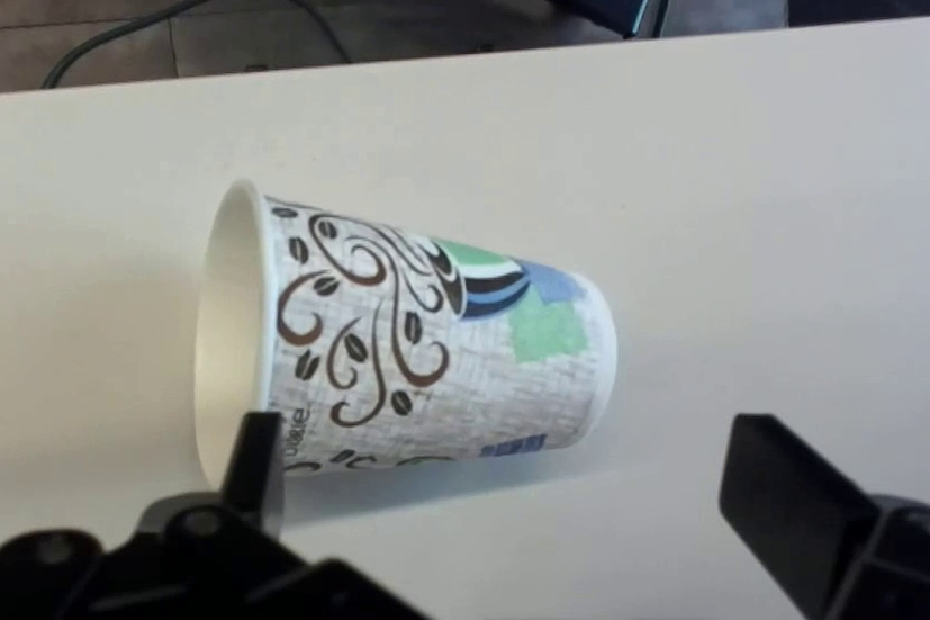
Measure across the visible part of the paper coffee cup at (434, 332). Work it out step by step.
Actual size ≈ 12.6 cm
Edges: (197, 332), (614, 332)
Size in the image = 614 − 197 = 417 px
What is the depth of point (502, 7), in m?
1.145
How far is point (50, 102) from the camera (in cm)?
25.8
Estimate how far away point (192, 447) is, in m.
0.284
